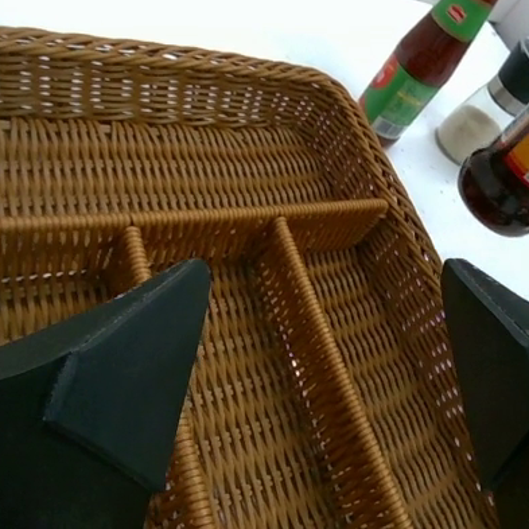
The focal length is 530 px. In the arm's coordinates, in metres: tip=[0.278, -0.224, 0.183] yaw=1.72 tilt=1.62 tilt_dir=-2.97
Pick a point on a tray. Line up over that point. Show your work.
Tray: at (120, 179)
Where the gripper would land: (168, 441)
Error right in the picture: about -0.064 m
Error up in the picture: about 0.147 m
Picture right, in the arm's axes = (cos(yaw), sin(yaw)) = (cos(1.72), sin(1.72)) = (-0.149, 0.989)
Picture up, in the arm's axes = (-sin(yaw), cos(yaw)) = (-0.989, -0.149)
Move = error right * picture right + error up * picture up = -0.064 * (-0.149, 0.989) + 0.147 * (-0.989, -0.149) = (-0.136, -0.085) m
Target = tip + move = (0.278, -0.224) + (-0.136, -0.085) = (0.142, -0.309) m
Distance to move = sqrt((-0.136)^2 + (-0.085)^2) = 0.160 m
Lined up already (within 0.02 m)? 0.160 >= 0.02, so no
